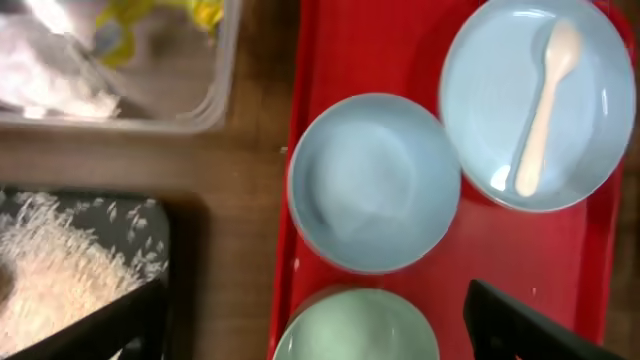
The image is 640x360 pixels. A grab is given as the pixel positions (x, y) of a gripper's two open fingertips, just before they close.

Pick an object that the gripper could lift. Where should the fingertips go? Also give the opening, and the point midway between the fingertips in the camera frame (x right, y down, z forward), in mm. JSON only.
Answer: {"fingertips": [[391, 209], [413, 269]], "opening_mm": 52, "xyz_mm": [63, 45, 250]}

